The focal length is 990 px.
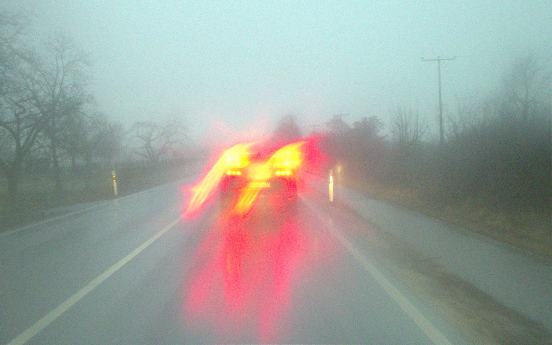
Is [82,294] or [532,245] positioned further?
[532,245]

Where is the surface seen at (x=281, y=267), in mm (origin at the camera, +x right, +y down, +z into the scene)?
(149, 2126, 21314)

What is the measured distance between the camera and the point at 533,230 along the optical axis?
869 inches

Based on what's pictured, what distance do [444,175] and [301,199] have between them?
1456cm

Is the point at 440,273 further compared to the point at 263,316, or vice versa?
the point at 263,316

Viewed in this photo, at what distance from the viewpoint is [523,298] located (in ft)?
38.8

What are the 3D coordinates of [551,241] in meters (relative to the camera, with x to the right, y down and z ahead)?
(5.60, 1.44, 19.87)

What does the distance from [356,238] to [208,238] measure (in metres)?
4.50

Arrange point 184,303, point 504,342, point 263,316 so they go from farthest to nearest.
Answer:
point 263,316 > point 184,303 > point 504,342

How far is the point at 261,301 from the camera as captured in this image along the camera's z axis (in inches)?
833

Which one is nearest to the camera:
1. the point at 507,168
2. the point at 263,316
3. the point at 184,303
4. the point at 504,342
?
the point at 504,342

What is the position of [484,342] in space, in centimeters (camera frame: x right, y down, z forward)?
(179, 148, 842)

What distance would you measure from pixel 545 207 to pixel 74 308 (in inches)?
655

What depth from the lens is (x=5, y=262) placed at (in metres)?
23.2

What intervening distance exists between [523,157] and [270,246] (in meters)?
8.14

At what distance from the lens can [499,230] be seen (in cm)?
2245

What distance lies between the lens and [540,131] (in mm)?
26090

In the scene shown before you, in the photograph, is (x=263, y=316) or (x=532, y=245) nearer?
(x=532, y=245)

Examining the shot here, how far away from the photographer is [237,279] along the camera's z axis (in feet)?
70.0

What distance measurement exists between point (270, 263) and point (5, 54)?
10545mm

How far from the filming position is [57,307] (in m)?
9.53

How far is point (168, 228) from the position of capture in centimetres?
1996

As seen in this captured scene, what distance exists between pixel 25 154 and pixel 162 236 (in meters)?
43.1
